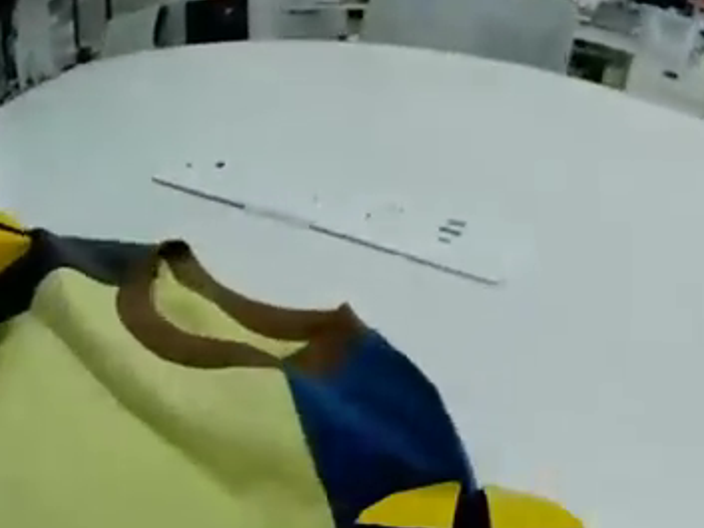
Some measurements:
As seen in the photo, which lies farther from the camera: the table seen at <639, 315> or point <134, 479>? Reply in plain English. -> Measured from the camera, the farther of the table seen at <639, 315> and point <134, 479> is the table seen at <639, 315>.
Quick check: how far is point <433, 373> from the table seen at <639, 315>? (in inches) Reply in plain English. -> From point <433, 373> to the table seen at <639, 315> it is 4.5 in.
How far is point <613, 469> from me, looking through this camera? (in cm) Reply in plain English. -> Relative to the camera, point <613, 469> sits at a depth of 11.8 cm.
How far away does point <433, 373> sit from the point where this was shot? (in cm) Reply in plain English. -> The z-distance from the camera to point <433, 373> is 16.2 cm.
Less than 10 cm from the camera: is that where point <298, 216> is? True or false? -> false
